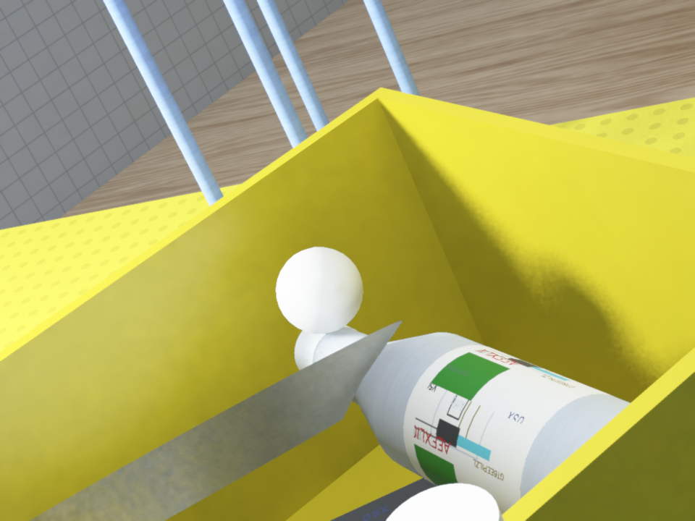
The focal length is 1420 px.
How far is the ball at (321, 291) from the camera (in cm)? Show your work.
Real size ~ 3.9 cm
Edges: (289, 259), (350, 320)
Size in pixels = sqrt((350 - 289)**2 + (320 - 259)**2) = 86 px
Depth = focal length * real size / size in pixels = 1420 * 3.9 / 86 = 64.4 cm
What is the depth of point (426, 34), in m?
3.37
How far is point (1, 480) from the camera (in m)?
0.64
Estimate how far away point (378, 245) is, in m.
0.72
